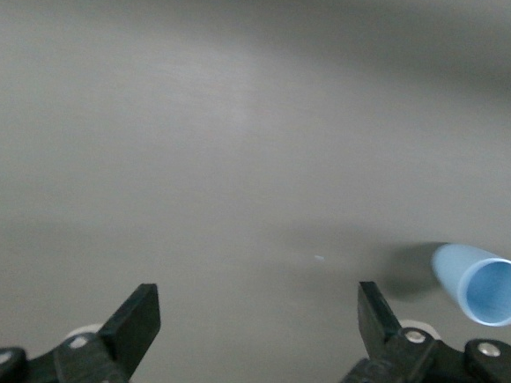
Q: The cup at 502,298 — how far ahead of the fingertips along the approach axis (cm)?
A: 24.9 centimetres
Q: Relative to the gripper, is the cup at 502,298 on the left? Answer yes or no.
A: No
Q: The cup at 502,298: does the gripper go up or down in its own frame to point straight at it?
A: Down
